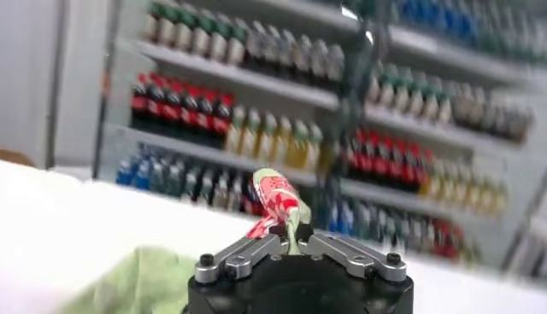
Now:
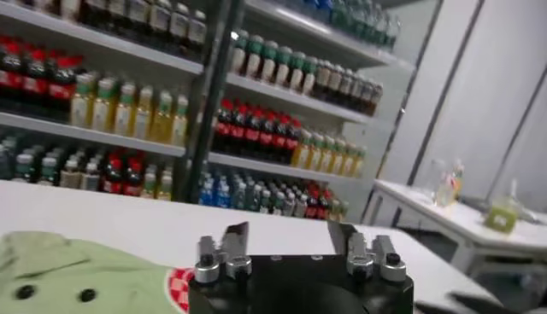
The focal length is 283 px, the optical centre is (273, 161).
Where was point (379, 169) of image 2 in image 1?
[531, 208]
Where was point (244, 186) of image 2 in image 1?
[368, 215]
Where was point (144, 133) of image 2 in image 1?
[282, 161]
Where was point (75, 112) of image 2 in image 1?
[230, 142]
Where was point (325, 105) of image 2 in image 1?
[461, 136]
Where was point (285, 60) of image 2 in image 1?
[420, 90]
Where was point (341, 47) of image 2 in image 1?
[482, 72]
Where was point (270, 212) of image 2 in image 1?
[393, 243]
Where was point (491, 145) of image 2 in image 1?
out of view
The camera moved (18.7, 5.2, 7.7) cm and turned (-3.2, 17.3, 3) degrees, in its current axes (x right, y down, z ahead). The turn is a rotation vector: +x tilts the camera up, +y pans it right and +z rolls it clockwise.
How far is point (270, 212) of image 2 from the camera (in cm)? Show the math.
Match in image 1: (393, 243)
Lens distortion: small
Corrected for the turn = (393, 243) rotated by (3.2, -17.3, -3) degrees = (304, 217)
Disparity in x = 304 − 270 = 34 px
Pixels from centre = 304 − 273 = 31 px
Depth = (focal length × move right − pixels from centre × move ahead) ÷ disparity = (283 × 18.7 − 31 × 7.7) ÷ 34 = (5292.1 − 238.7) ÷ 34 = 5053.4 ÷ 34 = 148.6 cm
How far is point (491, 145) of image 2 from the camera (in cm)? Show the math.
Match in image 1: out of view, so can't triangulate
Depth by eye ≈ 303.7 cm
